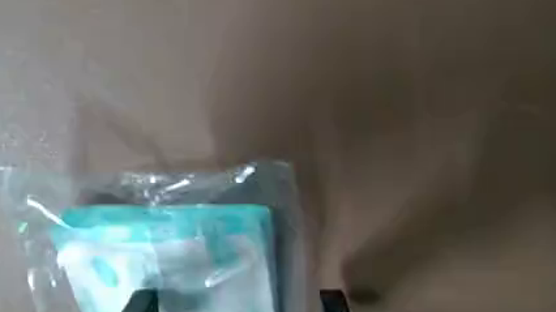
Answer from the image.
(1) my fingertips and the teal-patterned packet at <182, 307>: how far apart, in cm? Number only.
Solution: 2
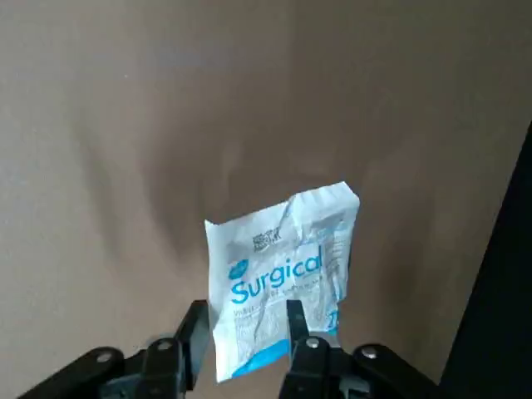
(2) my fingertips and the white packet at <278, 279>: how far apart, in cm? Number only.
Solution: 2
